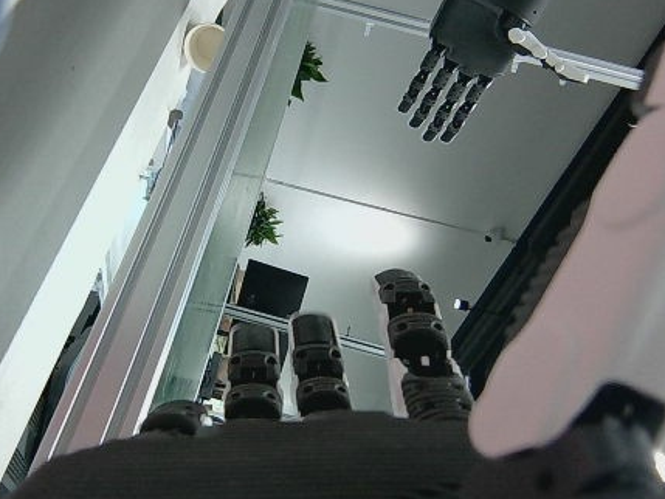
> Given 0.27 m, is the point at (206, 433) nearer the camera than that? True or false?
true
> Given 0.038 m, is the point at (577, 357) nearer the camera than that? True or false?
false
> Given 0.4 m, is the point at (144, 82) nearer the camera than that? True or false?
false
